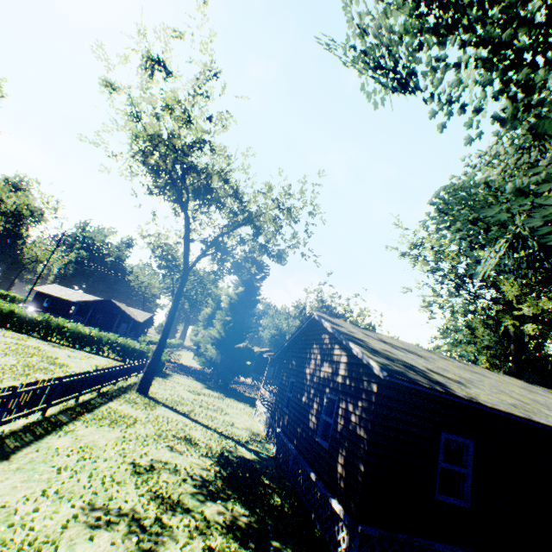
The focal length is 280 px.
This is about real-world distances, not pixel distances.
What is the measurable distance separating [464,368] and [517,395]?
6.87 ft

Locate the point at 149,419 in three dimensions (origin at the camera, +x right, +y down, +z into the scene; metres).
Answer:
(-5.88, 6.69, 12.85)

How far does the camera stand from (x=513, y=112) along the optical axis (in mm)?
7762

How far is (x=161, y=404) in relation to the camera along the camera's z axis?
51.5ft

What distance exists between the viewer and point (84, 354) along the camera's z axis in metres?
25.5

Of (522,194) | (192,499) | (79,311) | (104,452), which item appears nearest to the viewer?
(192,499)

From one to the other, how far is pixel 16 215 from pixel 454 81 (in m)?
67.0

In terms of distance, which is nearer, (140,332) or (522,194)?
(522,194)

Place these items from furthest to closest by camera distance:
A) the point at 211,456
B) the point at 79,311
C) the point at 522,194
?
1. the point at 79,311
2. the point at 211,456
3. the point at 522,194

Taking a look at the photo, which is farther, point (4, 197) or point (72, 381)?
point (4, 197)

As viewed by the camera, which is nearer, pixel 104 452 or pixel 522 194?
pixel 104 452

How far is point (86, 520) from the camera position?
562 cm

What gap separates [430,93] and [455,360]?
11274 millimetres

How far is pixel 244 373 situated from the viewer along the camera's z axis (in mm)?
29359

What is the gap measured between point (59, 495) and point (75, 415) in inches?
221

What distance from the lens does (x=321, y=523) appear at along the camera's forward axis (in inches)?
311

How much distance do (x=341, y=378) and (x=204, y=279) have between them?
1814 inches

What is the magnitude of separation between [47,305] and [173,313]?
57701 millimetres

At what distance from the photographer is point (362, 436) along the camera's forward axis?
7.25 m

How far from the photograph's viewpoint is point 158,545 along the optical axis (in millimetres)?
5531

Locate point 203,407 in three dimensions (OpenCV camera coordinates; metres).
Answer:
(-4.84, 8.85, 18.56)

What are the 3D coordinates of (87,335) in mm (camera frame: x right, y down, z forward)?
(-19001, 5957, 27828)

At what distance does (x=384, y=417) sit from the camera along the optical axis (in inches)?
285
